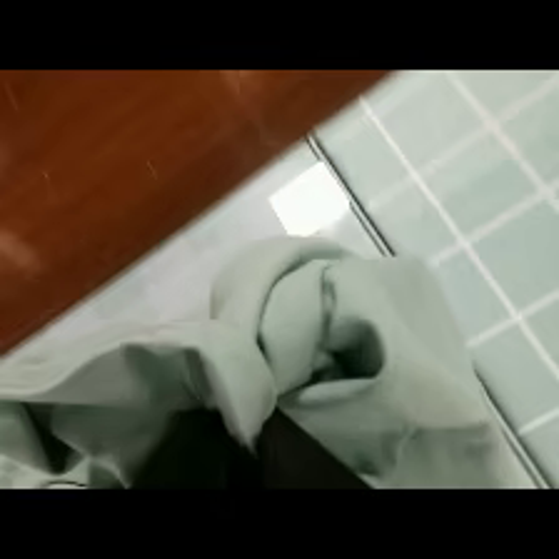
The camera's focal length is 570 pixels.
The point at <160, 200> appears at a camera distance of 15.4 inches.
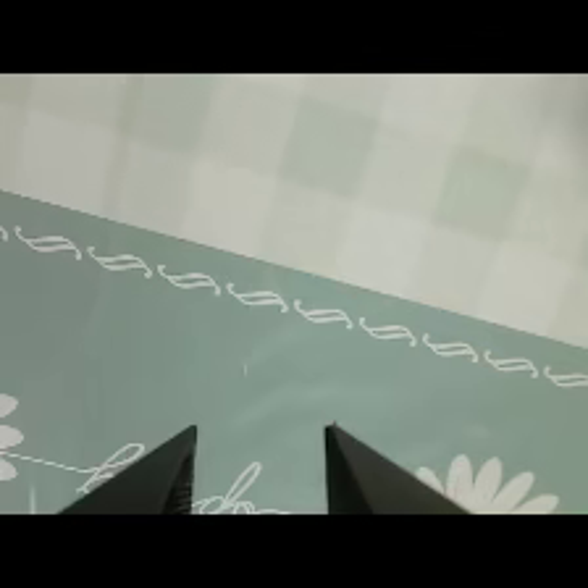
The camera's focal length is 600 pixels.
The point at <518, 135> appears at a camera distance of 11.4 inches.
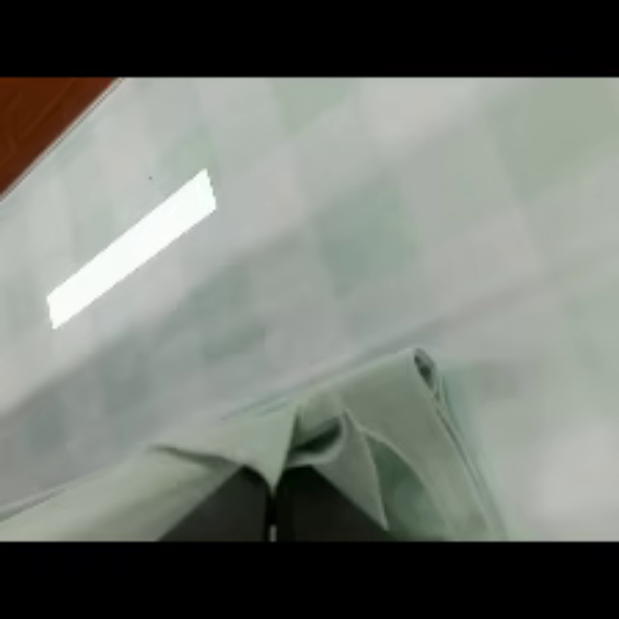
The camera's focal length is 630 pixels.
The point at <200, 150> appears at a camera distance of 12.5 inches.
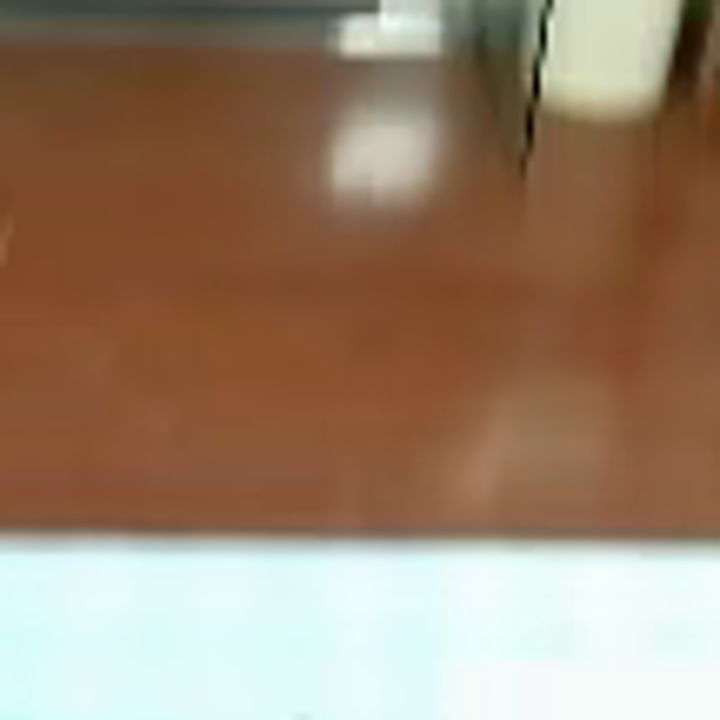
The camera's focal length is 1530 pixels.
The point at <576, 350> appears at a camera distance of 44.2 inches.
